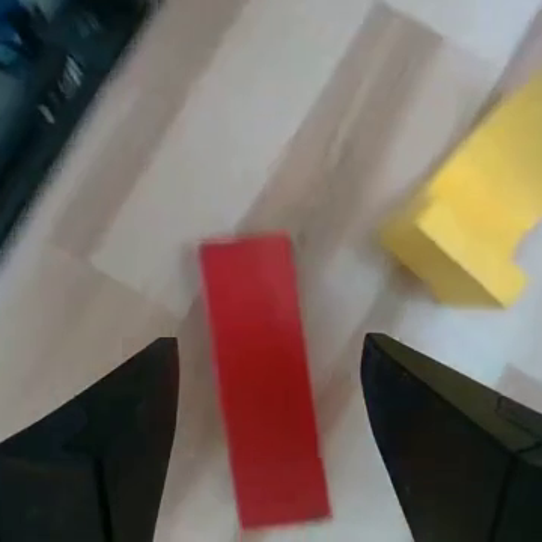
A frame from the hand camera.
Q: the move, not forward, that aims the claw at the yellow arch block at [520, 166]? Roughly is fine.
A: right by 7cm and up by 4cm
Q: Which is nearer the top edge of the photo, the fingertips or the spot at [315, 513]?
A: the fingertips
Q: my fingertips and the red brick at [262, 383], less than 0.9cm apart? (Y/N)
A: N
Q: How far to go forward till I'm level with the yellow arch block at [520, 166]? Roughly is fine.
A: 4cm
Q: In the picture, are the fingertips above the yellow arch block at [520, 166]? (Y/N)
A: N
